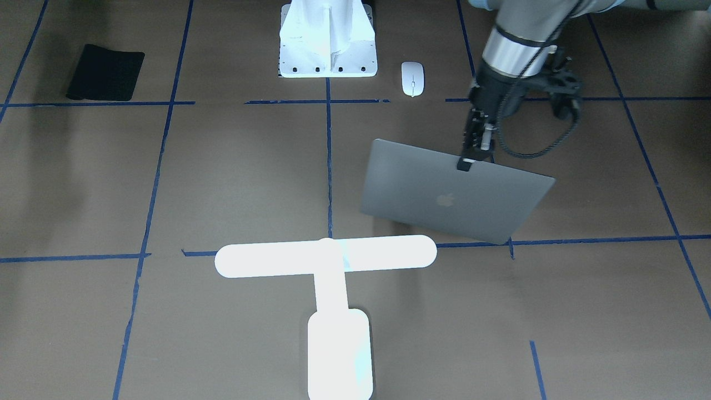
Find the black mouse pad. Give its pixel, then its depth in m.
(101, 73), 0.998 m
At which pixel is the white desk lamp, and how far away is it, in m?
(339, 363), 0.425 m
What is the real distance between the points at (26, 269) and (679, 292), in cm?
137.5
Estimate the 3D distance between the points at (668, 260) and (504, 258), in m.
0.375
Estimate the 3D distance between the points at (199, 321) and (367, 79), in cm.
71.4
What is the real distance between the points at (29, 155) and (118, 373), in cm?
56.1
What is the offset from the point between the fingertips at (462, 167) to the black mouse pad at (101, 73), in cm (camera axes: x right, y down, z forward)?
-84.2, -27.7, 35.7
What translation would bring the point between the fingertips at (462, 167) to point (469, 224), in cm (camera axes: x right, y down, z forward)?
4.2, 10.1, 10.4
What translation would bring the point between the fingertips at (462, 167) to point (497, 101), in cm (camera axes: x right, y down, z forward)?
0.9, -7.5, -13.4
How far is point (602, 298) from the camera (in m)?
0.815
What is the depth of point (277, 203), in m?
0.878
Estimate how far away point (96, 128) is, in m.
0.928
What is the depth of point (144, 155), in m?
0.915
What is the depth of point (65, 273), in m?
0.789
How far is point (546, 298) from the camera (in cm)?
81.1
